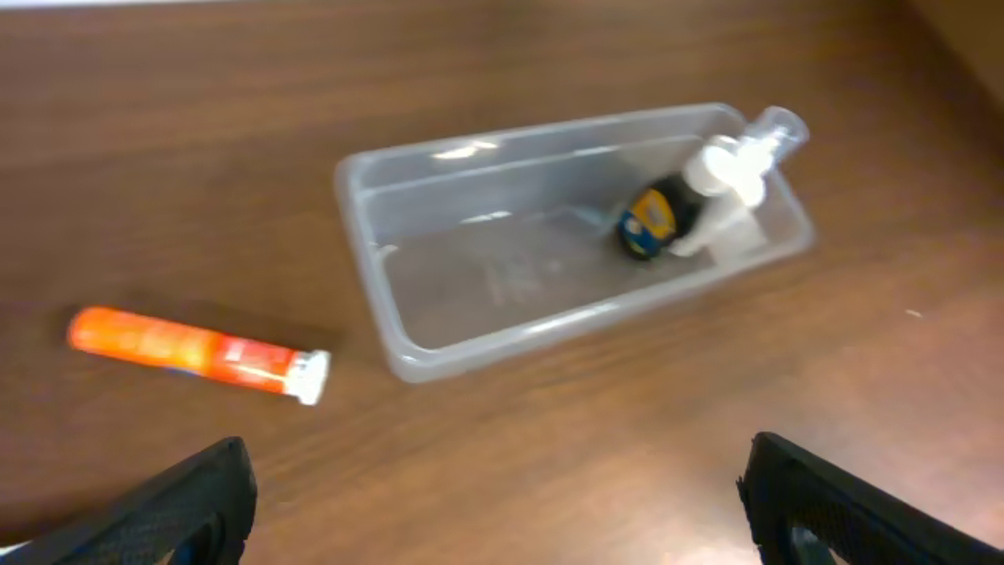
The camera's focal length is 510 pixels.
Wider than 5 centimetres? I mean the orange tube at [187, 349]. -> no
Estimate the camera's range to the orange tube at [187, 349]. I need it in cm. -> The depth is 30.1 centimetres.
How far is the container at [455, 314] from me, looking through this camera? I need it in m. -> It's roughly 0.381 metres from the lens.
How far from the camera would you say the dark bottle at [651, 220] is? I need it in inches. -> Around 15.9 inches.
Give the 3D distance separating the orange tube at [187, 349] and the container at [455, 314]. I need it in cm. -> Straight line: 17.3 centimetres.
